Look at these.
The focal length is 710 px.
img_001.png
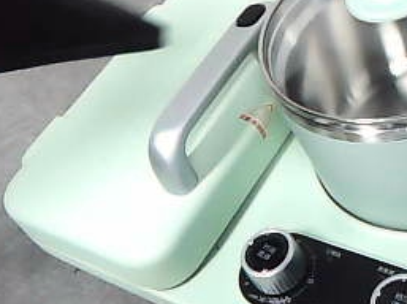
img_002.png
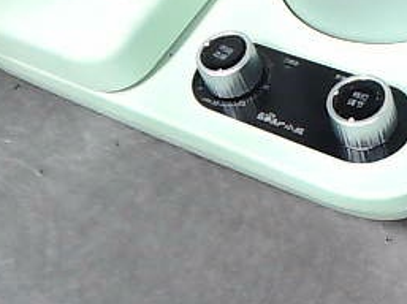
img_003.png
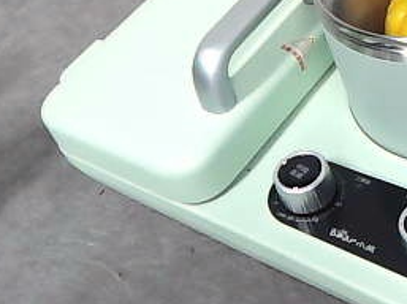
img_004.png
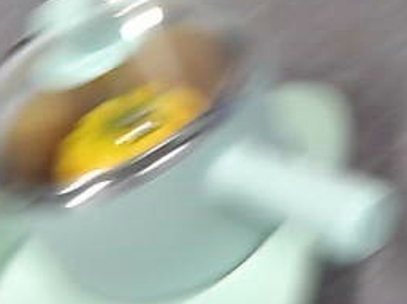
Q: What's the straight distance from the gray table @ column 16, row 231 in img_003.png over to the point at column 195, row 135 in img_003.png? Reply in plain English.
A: Roughly 20.6 cm.
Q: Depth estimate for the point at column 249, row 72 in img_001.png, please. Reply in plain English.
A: About 46.3 cm from the camera.
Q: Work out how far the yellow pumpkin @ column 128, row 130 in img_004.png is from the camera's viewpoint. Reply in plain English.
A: Roughly 39.7 cm.
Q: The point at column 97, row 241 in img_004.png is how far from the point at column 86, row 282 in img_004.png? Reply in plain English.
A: Around 4.0 cm, point to point.
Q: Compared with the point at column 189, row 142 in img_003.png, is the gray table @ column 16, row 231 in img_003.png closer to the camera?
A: no
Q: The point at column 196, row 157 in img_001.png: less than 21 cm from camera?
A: no
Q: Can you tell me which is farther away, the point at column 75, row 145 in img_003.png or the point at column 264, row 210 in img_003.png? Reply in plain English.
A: Probably the point at column 75, row 145 in img_003.png.
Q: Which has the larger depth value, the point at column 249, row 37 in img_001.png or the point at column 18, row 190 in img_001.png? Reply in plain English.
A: The point at column 18, row 190 in img_001.png sits farther back.
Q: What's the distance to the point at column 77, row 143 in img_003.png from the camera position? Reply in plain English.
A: That's 49.8 cm.
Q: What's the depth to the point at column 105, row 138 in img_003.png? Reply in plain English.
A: Roughly 47.6 cm from the viewpoint.
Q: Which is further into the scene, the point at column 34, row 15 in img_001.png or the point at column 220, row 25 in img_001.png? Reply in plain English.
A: The point at column 220, row 25 in img_001.png is farther.
